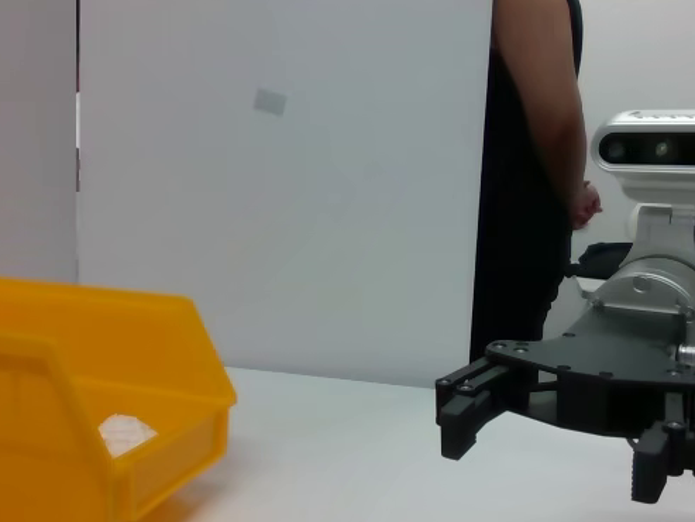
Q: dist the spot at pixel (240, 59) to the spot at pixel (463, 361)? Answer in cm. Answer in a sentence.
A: The straight-line distance between the spot at pixel (240, 59) and the spot at pixel (463, 361) is 35.9 cm.
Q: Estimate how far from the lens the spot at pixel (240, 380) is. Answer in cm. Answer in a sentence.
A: The spot at pixel (240, 380) is at a depth of 80.5 cm.
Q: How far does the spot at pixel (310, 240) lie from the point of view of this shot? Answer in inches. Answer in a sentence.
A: In camera coordinates, the spot at pixel (310, 240) has a depth of 32.8 in.
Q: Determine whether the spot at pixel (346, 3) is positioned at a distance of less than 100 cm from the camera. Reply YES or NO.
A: YES.
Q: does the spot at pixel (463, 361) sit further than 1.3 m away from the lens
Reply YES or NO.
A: NO.
